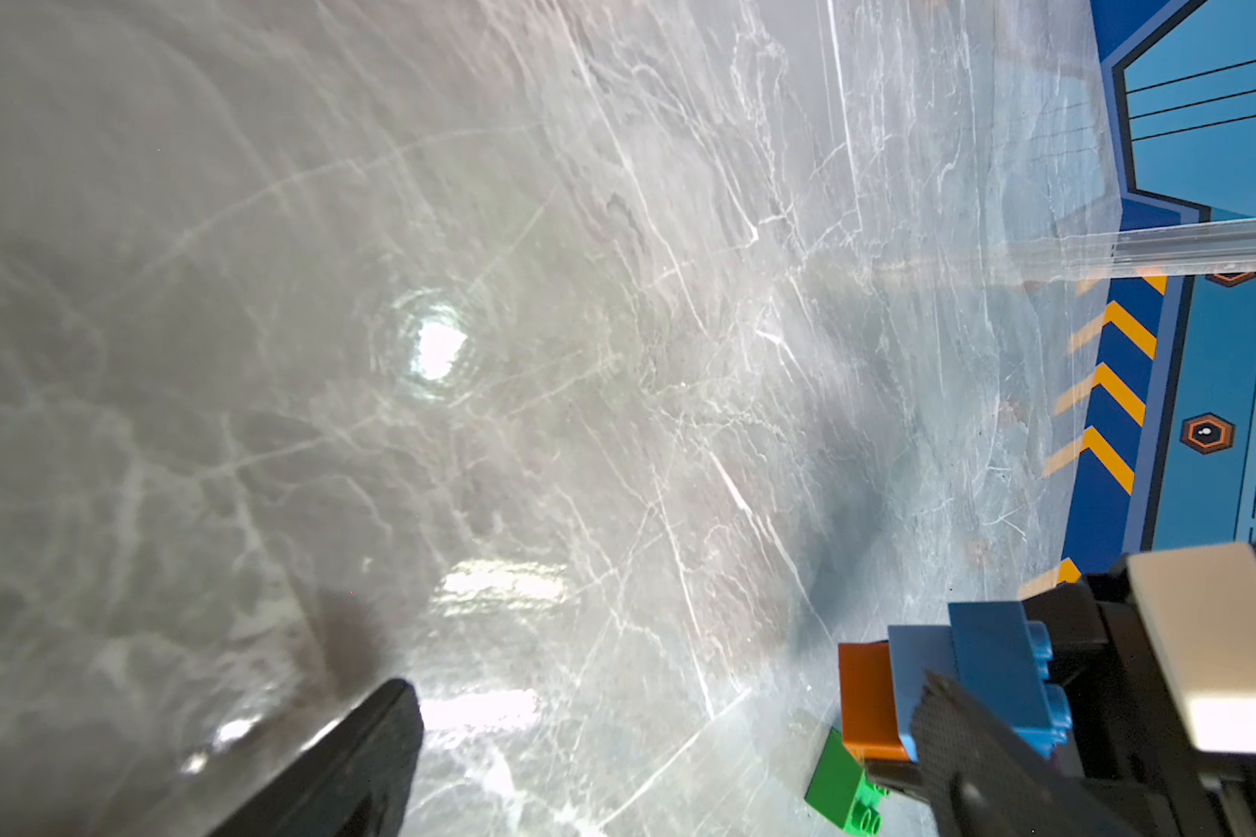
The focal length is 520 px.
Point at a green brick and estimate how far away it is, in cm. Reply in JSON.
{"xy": [843, 797], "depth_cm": 22.4}
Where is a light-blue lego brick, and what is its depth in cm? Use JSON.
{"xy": [920, 646], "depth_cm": 16.4}
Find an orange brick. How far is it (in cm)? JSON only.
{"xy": [869, 711], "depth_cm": 17.3}
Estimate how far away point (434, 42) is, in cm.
9.6
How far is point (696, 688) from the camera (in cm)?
16.9
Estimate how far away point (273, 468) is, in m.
0.086
